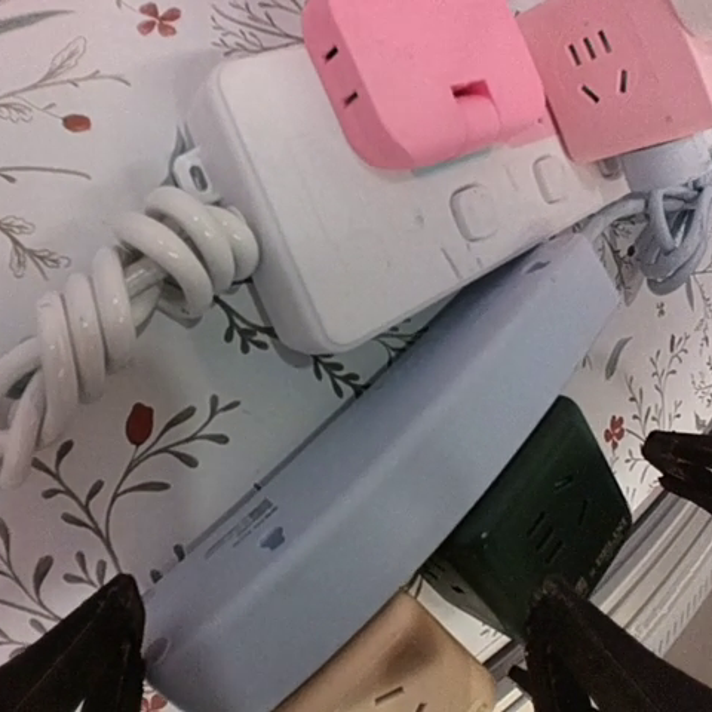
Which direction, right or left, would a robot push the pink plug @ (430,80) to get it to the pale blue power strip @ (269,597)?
Left.
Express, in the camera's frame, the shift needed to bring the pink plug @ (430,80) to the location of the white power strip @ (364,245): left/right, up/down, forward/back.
Left 0.6 in, down 1.6 in, forward 0.4 in.
